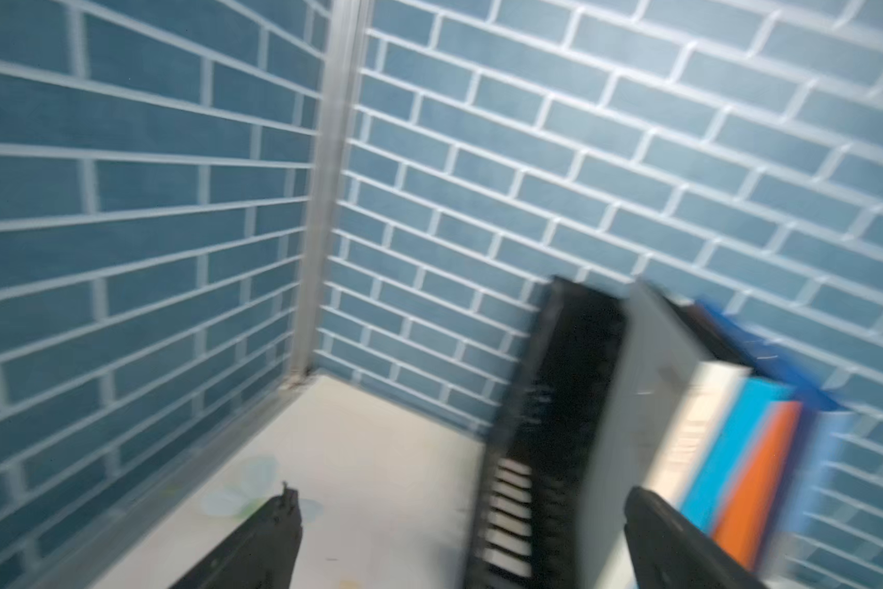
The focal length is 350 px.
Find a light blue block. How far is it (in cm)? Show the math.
Position in the image: (625, 47)
Opposite edges: (576, 31), (674, 62)
Span in the image = sqrt((674 - 576)^2 + (62 - 31)^2) = 103 px
Real span ≈ 11.3 cm
Distance from the camera = focal length * real span / span in the image = 350 * 11.3 / 103 = 38.4 cm
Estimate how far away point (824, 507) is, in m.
0.484
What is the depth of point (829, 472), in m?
0.470
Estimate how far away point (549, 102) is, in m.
0.423
